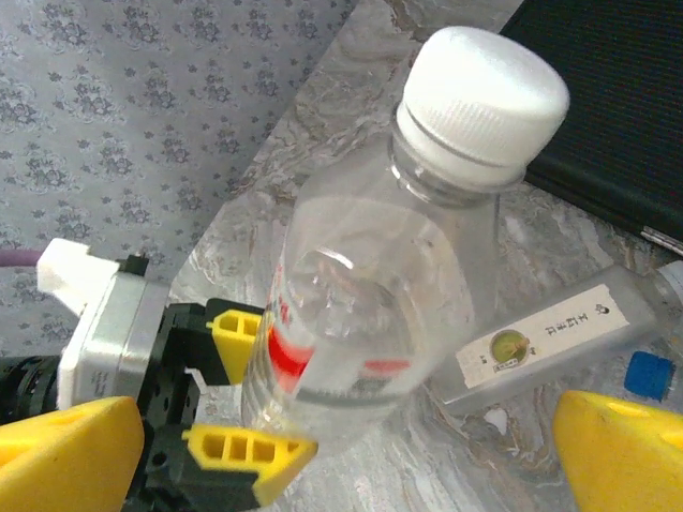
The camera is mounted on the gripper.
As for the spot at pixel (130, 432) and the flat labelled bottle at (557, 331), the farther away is the flat labelled bottle at (557, 331).
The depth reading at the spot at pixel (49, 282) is 17.4 cm.
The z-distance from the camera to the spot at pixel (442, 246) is 10.7 cm.
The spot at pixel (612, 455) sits 7.4 cm from the camera.
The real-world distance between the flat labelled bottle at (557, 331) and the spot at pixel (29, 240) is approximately 66.0 cm.
